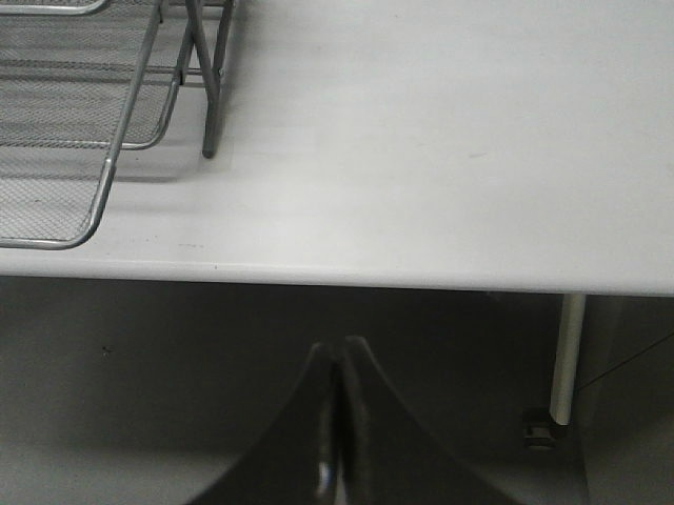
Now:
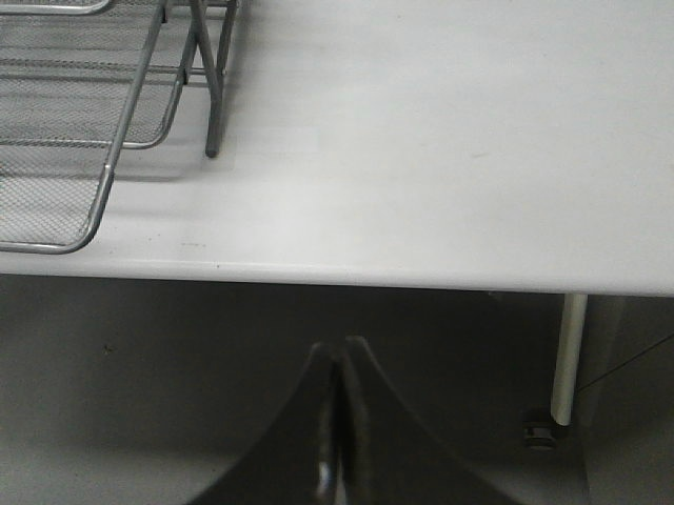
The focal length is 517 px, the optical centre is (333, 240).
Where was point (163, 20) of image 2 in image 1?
[160, 20]
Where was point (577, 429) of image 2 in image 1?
[576, 429]
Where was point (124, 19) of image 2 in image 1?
[120, 19]
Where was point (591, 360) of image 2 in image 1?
[590, 360]
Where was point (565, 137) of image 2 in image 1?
[562, 137]
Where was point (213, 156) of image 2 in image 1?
[210, 156]
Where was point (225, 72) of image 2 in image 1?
[222, 72]
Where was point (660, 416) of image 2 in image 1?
[659, 415]
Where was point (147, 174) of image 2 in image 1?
[145, 174]
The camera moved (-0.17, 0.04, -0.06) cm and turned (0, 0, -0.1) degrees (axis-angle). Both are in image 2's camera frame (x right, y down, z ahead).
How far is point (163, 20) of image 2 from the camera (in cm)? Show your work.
Match in image 1: (160, 20)
Lens distortion: small
With the camera's turn undone = (160, 20) rotated by (0, 0, 0.1) degrees = (160, 20)
Shift in x = 160 - 163 = -3 px, too small to triangulate
Depth ≈ 38.3 cm
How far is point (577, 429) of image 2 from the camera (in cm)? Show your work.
Match in image 1: (576, 429)
Lens distortion: small
With the camera's turn undone = (576, 429) rotated by (0, 0, 0.1) degrees = (576, 429)
Shift in x = 576 - 577 = -1 px, too small to triangulate
Depth ≈ 98.9 cm
